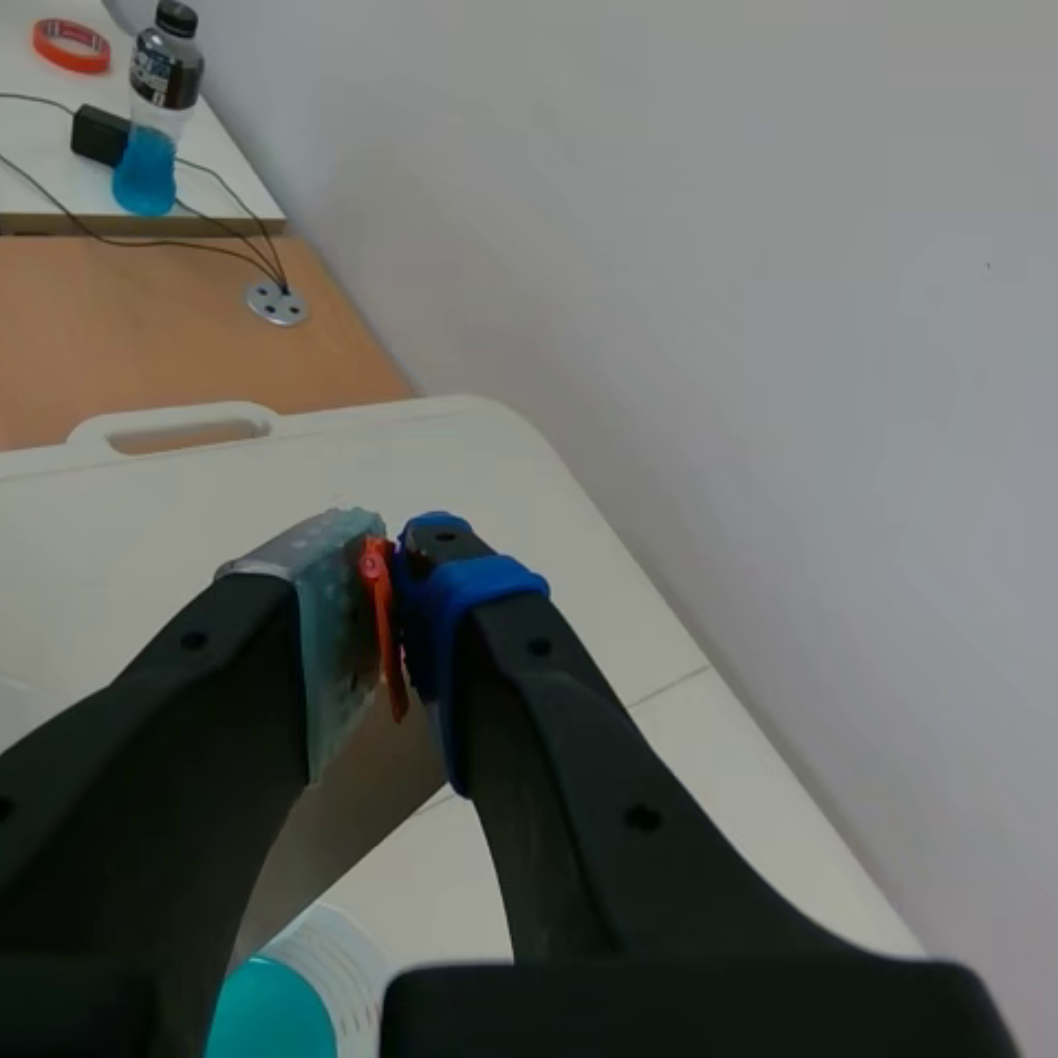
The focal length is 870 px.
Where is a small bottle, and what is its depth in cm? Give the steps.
Pixel: (166, 67)
Endpoints: (132, 103), (189, 114)
Size in the image = √((189 − 132)² + (114 − 103)²) = 58 px
True size ≈ 5.8 cm
Distance from the camera = focal length × true size ÷ size in the image = 870 × 5.8 ÷ 58 = 87.0 cm
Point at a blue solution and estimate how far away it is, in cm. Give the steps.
Pixel: (142, 186)
Endpoints: (135, 213), (162, 134)
Size in the image = √((162 − 135)² + (213 − 134)²) = 83 px
True size ≈ 9.0 cm
Distance from the camera = focal length × true size ÷ size in the image = 870 × 9.0 ÷ 83 = 94.3 cm
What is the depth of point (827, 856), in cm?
54.6
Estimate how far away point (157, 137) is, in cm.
91.5
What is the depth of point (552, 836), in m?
0.071
